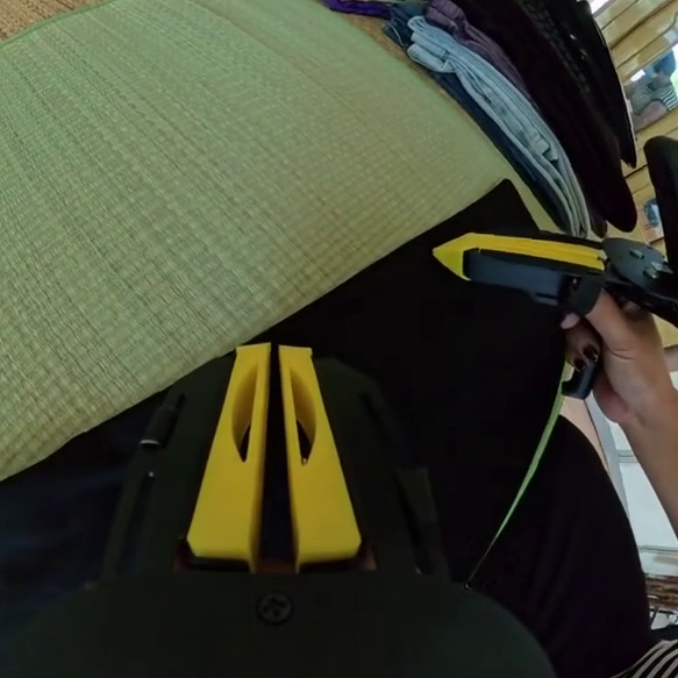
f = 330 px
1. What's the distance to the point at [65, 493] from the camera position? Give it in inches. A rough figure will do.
The point at [65, 493] sits about 5 inches away.
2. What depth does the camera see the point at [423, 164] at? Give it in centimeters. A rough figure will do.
I'd say 32 centimeters.
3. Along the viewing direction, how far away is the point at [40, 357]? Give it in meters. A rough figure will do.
About 0.14 meters from the camera.
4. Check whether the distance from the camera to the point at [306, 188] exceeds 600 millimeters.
No
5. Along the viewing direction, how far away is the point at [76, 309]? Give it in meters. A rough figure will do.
Approximately 0.15 meters.
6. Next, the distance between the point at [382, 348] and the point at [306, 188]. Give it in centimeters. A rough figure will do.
approx 14 centimeters
